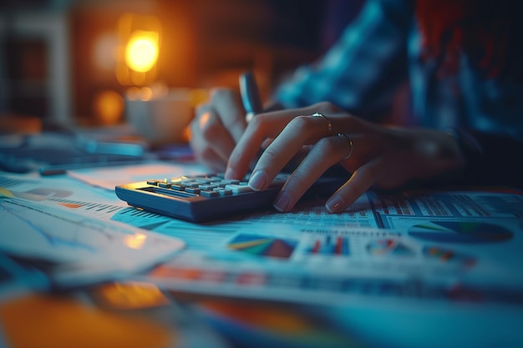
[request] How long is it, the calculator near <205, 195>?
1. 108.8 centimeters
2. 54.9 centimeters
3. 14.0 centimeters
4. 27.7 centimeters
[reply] 3. 14.0 centimeters
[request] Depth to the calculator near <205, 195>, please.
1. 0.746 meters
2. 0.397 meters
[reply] 2. 0.397 meters
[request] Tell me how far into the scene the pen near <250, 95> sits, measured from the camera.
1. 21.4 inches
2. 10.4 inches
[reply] 1. 21.4 inches
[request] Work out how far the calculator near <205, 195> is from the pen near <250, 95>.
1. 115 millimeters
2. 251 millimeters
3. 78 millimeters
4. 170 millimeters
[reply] 4. 170 millimeters
